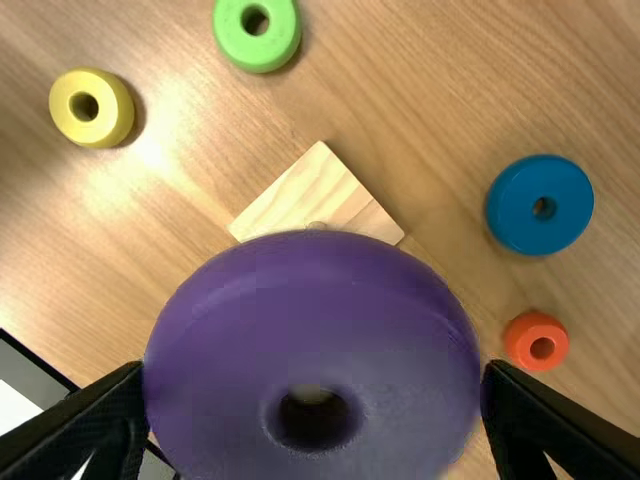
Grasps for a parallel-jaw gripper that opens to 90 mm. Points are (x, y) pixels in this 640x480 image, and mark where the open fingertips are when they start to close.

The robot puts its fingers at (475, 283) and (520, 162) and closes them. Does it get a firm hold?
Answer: No

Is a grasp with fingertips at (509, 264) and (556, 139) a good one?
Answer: Yes

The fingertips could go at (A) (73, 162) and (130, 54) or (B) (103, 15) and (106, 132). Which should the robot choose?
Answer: A

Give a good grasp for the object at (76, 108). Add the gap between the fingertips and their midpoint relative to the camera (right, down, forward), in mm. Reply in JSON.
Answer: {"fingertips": [[97, 164], [102, 52]], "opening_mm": 70, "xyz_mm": [-139, -86, 250]}

